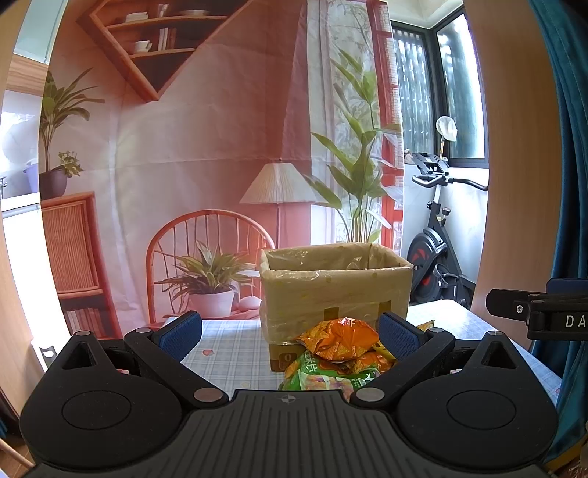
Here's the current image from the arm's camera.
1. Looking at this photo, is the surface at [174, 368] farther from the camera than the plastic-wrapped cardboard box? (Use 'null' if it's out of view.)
no
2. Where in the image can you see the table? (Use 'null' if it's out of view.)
[228, 353]
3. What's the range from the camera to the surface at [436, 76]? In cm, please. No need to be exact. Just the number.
164
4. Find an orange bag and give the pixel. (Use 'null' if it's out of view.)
[340, 340]
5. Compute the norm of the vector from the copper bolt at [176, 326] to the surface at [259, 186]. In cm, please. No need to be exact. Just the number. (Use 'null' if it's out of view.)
null
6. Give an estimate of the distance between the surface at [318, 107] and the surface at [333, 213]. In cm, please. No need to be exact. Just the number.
35
